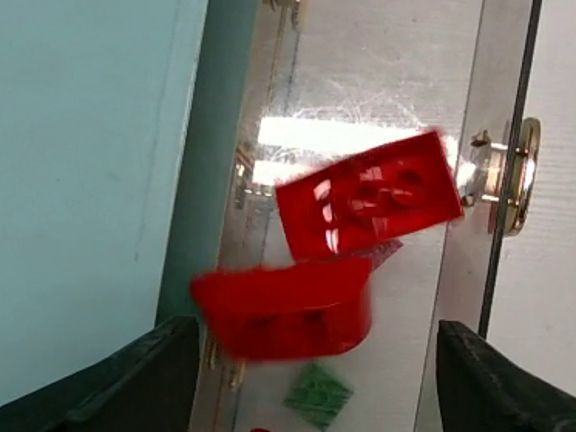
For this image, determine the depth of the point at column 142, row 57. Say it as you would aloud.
Seventeen centimetres.
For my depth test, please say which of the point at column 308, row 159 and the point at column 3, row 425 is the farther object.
The point at column 308, row 159.
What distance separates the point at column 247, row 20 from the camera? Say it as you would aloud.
Twenty-four centimetres.
